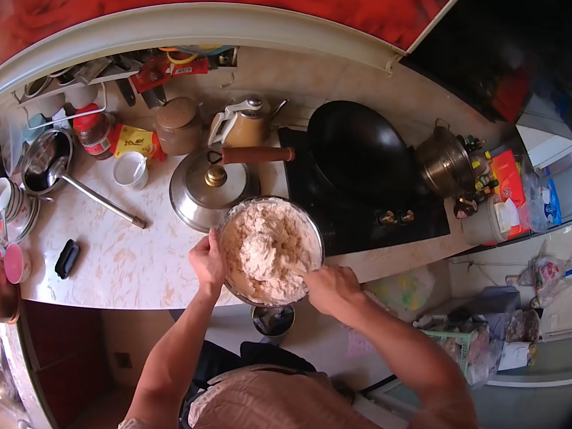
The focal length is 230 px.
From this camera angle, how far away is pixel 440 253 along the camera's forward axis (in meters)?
0.69

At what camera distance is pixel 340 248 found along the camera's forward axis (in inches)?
29.90

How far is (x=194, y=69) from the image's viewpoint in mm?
328

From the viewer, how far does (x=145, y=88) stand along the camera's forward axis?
0.998 ft

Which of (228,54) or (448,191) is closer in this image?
(228,54)

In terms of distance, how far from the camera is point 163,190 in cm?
53.4

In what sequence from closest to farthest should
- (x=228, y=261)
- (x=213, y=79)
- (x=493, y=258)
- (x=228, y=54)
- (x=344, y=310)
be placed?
(x=344, y=310) < (x=228, y=54) < (x=228, y=261) < (x=213, y=79) < (x=493, y=258)

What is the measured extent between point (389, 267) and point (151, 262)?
64.9 centimetres

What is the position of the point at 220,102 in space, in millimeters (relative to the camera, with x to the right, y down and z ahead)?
(-191, -330, 609)

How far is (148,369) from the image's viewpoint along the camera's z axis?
24.8 centimetres

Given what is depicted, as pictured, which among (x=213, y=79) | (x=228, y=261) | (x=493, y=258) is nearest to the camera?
(x=228, y=261)

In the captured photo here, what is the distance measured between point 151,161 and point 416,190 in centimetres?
83.0

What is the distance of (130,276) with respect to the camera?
18.06 inches

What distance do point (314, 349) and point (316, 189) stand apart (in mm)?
890

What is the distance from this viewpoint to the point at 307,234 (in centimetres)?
54.0

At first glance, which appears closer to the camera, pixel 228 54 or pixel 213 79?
pixel 228 54

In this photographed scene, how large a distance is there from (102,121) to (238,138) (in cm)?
38.1

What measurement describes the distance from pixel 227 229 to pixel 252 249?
0.262 feet

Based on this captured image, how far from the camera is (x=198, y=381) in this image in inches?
15.61

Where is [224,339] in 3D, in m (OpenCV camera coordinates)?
(-0.333, 0.684, 1.107)

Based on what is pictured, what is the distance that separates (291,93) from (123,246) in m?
0.62

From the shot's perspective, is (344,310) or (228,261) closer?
(344,310)

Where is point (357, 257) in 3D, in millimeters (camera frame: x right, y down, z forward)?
(203, 122, 633)
